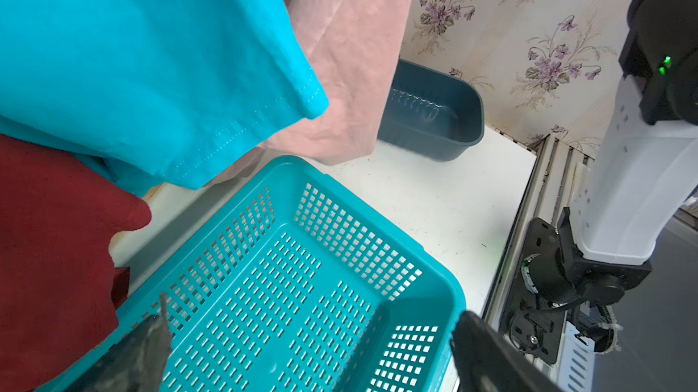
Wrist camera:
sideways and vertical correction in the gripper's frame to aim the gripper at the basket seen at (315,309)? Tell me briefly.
The gripper should go 0.005 m right and 0.250 m down.
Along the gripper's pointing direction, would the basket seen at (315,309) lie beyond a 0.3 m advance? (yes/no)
No
